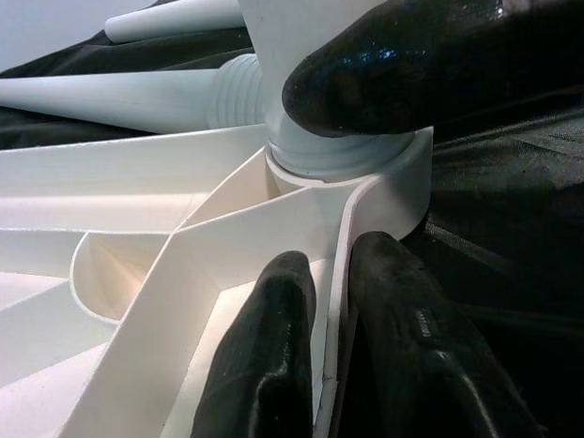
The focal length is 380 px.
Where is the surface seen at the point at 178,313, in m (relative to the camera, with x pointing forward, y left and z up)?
(0.122, 0.036, -0.030)

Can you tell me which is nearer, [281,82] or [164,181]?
[281,82]

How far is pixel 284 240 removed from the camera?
125mm

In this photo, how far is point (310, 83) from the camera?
87 millimetres

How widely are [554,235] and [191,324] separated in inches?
4.57

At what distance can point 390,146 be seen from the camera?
112mm

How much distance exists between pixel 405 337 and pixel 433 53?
49 mm

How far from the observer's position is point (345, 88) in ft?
0.265

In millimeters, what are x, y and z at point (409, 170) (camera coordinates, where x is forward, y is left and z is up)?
(119, -37, 15)

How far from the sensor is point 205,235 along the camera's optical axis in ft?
0.421

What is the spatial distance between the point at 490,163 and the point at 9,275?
0.720ft

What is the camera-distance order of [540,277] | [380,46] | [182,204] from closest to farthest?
[380,46] → [540,277] → [182,204]

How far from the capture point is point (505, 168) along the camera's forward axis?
0.135 metres

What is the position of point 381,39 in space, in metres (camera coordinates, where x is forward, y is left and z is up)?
(0.072, -0.017, 0.034)

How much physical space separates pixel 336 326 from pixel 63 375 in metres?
0.110

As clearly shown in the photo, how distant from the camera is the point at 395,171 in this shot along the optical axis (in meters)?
0.114

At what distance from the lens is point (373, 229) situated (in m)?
0.115

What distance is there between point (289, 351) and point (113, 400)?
0.061 meters

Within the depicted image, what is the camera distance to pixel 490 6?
2.38 inches

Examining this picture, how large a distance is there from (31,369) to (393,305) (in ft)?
0.467

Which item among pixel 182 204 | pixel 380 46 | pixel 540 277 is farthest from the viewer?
pixel 182 204

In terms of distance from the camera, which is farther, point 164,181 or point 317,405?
point 164,181

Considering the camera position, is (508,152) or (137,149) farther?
(137,149)
